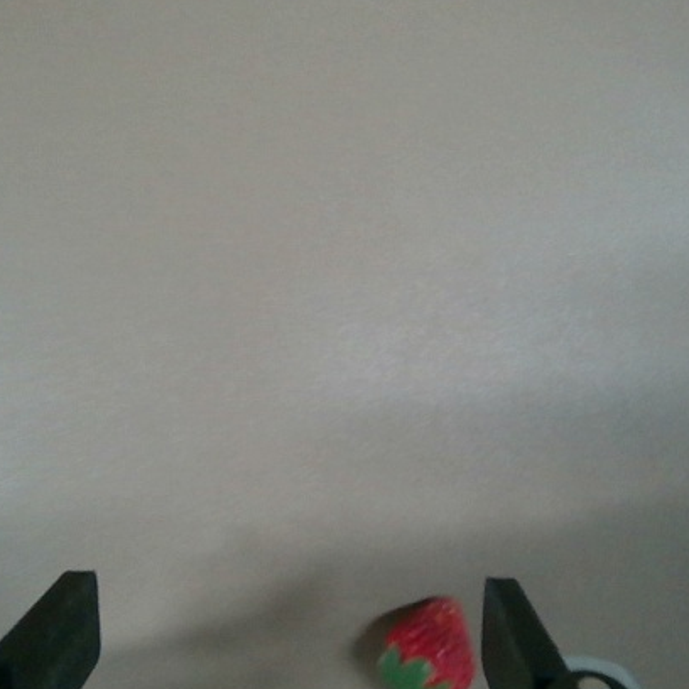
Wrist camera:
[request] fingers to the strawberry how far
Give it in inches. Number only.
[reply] 3.0
